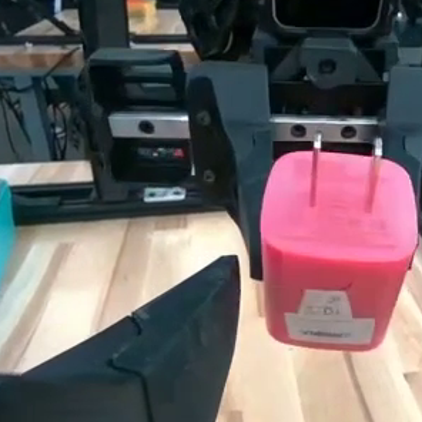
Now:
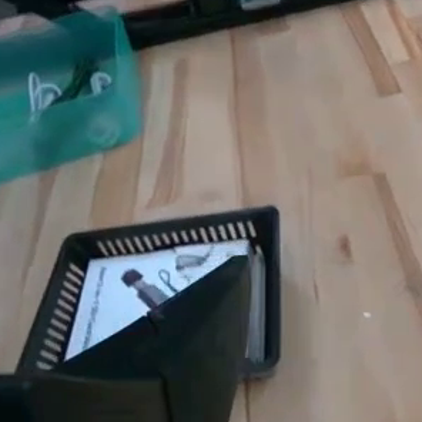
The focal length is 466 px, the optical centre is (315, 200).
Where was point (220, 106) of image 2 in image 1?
[86, 303]
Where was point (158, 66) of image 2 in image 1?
[37, 247]
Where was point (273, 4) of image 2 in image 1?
[176, 201]
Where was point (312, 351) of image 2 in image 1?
out of view
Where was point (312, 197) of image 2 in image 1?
out of view
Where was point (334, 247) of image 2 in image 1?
out of view
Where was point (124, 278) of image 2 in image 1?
out of view
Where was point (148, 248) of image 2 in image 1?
out of view
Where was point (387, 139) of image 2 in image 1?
[254, 367]
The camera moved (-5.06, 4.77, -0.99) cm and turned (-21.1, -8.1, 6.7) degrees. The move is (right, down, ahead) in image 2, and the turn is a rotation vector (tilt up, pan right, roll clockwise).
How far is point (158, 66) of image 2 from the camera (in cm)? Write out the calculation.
In image 1: (37, 247)
Lens distortion: small
With the camera's turn undone = (37, 247) rotated by (21.1, 8.1, -6.7) degrees = (113, 103)
Shift in x = 113 - 158 = -45 px
Pixels from centre = 113 - 315 = -202 px
Depth = (focal length * move right - pixels from centre * move ahead) / shift = (466 * (-5.06) - (-202) * (-0.99)) / (-45) = (-2357.96 - 199.98) / (-45) = -2557.94 / (-45) = 56.8 cm
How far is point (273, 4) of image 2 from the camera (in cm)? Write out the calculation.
In image 1: (176, 201)
Lens distortion: small
With the camera's turn undone = (176, 201) rotated by (21.1, 8.1, -6.7) degrees = (230, 38)
Shift in x = 230 - 273 = -43 px
Pixels from centre = 230 - 315 = -85 px
Depth = (focal length * move right - pixels from centre * move ahead) / shift = (466 * (-5.06) - (-85) * (-0.99)) / (-43) = (-2357.96 - 84.15) / (-43) = -2442.11 / (-43) = 56.8 cm
